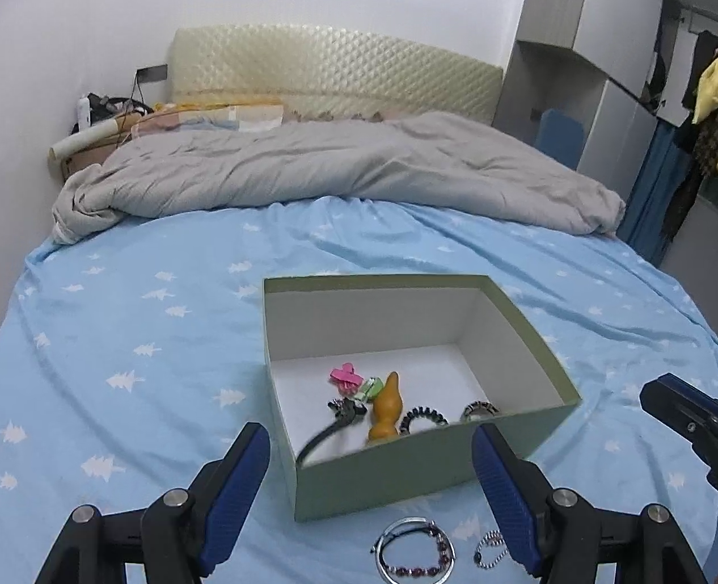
Q1. Depth to point (513,71), please.
A1. About 65.2 in.

Q2. In this picture, how far from the camera is point (533,93)?
A2. About 69.4 in.

Q3. How far into the scene is point (316,551), counting from the camera?
A3. About 8.3 in.

Q4. Distance from point (316,551) to point (533,93)?
A4. About 95.6 in.

Q5. How far into the scene is point (561,98), counting from the camera?
A5. About 66.2 in.

Q6. what is distance of point (186,171) to the camera
A6. About 26.0 in.

Q7. Report the depth value at point (128,135).
A7. About 43.3 in.

